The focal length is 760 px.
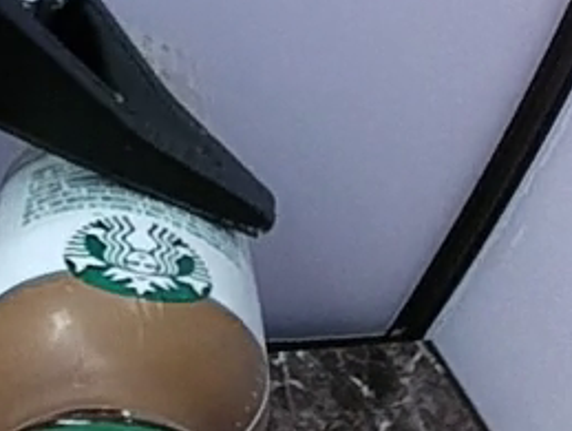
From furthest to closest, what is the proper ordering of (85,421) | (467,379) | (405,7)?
(467,379) → (405,7) → (85,421)

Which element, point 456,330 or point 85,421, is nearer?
point 85,421

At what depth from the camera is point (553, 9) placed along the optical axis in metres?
0.67

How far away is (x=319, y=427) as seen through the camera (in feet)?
2.16

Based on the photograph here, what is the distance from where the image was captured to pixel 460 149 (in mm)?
732

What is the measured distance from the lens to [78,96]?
11.9 cm

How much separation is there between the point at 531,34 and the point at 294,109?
0.825 ft

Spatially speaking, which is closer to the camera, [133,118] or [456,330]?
[133,118]

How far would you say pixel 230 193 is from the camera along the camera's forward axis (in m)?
0.14

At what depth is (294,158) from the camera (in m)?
0.64

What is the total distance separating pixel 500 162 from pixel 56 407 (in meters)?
0.71

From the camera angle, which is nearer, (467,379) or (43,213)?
(43,213)

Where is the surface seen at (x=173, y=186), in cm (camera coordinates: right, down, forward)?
(-2.0, -0.5, 13.2)

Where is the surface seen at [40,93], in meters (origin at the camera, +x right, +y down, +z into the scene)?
(-0.039, -0.019, 0.116)

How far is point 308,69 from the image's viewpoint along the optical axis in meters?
0.58

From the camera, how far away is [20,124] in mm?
118

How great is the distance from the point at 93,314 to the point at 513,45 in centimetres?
64.1

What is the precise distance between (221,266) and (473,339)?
2.380 feet

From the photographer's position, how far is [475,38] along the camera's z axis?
0.65m

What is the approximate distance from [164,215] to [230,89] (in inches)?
17.51

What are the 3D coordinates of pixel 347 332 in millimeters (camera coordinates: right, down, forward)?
(71, 130, 848)

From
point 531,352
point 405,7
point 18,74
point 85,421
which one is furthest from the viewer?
point 531,352

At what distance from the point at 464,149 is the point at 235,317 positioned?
64.7 centimetres
